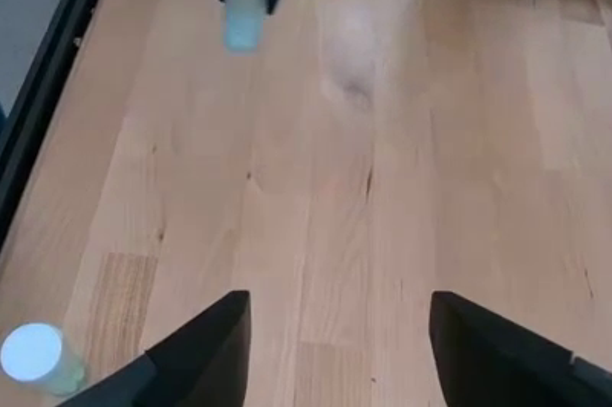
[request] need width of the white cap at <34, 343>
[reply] 2.8 cm
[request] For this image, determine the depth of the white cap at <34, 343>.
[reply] 23.0 cm
